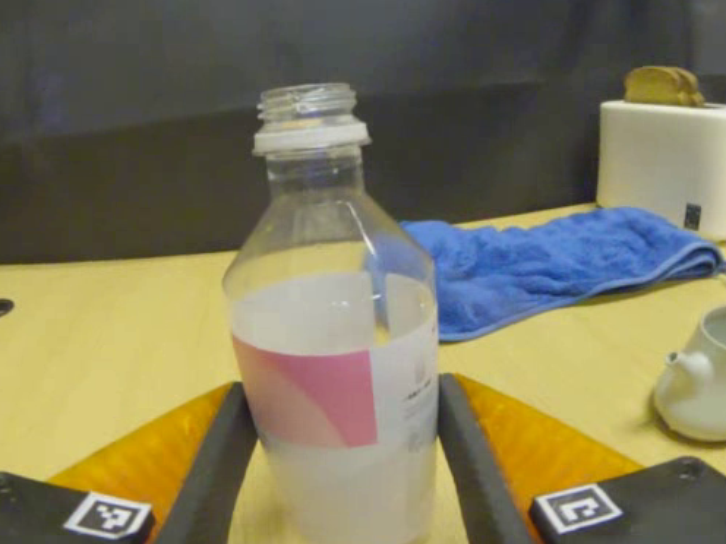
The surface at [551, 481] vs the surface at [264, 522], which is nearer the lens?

Between the surface at [551, 481] and the surface at [264, 522], the one that comes first in depth is the surface at [551, 481].

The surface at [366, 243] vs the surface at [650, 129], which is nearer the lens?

Between the surface at [366, 243] and the surface at [650, 129], the one that comes first in depth is the surface at [366, 243].

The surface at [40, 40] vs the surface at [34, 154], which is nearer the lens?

Between the surface at [40, 40] and the surface at [34, 154], the one that comes first in depth is the surface at [40, 40].

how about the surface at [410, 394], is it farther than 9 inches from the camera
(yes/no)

No.

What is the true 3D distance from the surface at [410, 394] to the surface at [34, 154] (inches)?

As the crow flies, the surface at [410, 394] to the surface at [34, 154] is 21.6 inches.

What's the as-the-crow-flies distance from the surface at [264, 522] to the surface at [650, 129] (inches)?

The direct distance between the surface at [264, 522] and the surface at [650, 129] works out to 23.2 inches.

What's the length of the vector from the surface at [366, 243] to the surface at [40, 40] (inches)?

The distance separating the surface at [366, 243] and the surface at [40, 40] is roughly 21.3 inches.

